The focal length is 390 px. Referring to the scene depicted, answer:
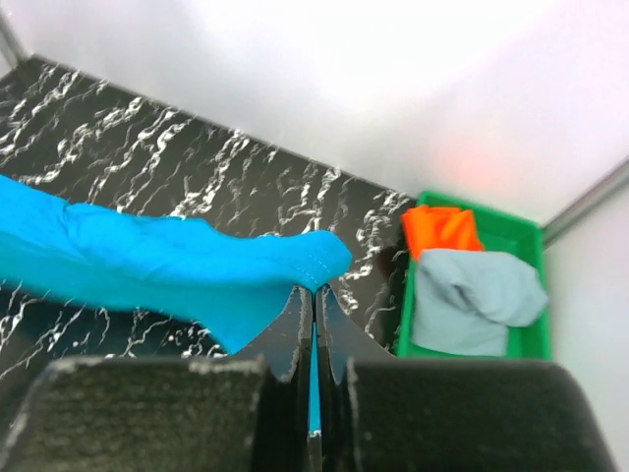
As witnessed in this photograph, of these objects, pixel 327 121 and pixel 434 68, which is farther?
pixel 327 121

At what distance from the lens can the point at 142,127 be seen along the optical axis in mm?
796

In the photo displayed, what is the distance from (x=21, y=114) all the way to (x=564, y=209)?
107.0 centimetres

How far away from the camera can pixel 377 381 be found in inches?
1.29

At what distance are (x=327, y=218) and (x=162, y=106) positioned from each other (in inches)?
17.44

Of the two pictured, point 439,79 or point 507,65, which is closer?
point 507,65

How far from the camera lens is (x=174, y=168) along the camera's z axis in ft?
2.48

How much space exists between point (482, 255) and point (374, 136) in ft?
0.94

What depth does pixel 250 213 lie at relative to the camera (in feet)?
2.40

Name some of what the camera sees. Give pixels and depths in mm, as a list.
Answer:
- orange shirt (439, 228): 682 mm
- grey shirt (477, 295): 592 mm
- green tray (406, 315): 614 mm

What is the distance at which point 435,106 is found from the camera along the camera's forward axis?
0.62m

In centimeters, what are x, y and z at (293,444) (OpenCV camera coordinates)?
(-0.4, 3.3, 6.2)

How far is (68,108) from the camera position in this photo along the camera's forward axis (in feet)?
2.59

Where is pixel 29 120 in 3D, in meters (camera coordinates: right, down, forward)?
(-0.577, -0.239, 0.761)

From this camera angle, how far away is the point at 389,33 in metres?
0.56

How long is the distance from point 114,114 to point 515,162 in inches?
31.21

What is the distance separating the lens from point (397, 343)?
647 millimetres

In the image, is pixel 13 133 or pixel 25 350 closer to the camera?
pixel 25 350
